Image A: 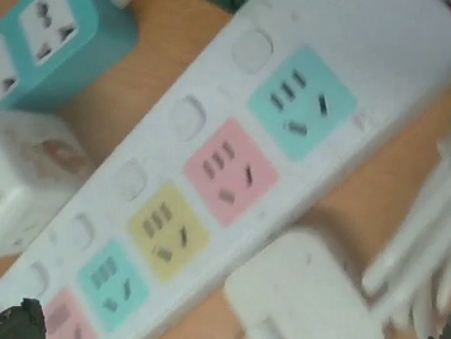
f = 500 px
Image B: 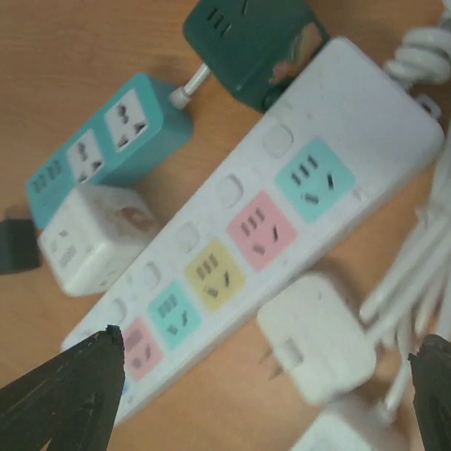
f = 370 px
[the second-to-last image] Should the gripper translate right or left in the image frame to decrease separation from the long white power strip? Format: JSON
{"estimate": "right"}
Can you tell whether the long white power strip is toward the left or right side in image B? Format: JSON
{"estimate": "right"}
